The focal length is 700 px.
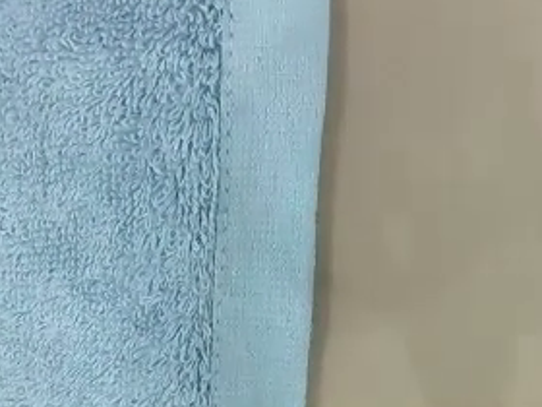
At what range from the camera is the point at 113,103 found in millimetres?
130

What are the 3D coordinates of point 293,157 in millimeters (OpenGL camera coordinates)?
(4, 9, -131)

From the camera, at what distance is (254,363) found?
0.14m

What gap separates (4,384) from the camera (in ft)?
0.46

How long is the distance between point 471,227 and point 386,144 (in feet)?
0.08

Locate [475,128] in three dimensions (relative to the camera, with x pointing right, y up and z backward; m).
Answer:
(0.038, 0.015, -0.129)

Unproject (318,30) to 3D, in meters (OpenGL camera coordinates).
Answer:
(0.008, 0.032, -0.127)

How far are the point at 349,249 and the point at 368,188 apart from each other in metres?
0.01

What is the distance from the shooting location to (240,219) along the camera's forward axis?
0.13m

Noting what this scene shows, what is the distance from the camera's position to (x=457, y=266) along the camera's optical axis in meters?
0.13

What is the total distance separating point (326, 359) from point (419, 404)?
0.86 inches

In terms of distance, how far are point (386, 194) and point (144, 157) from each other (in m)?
0.05

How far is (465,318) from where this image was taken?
0.441 ft

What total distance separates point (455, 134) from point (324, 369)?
0.174 ft

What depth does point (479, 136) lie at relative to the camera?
12.9cm

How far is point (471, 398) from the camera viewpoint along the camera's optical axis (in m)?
0.14

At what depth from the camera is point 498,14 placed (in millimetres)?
125
